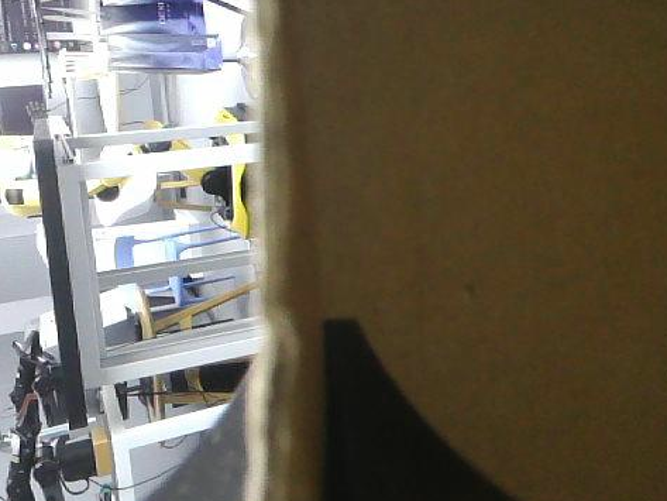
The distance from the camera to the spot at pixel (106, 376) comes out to 1.95 meters.
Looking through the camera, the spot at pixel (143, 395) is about 3.55 meters away.
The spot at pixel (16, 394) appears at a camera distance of 2.30 meters.
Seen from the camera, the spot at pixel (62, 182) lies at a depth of 1.72 meters.
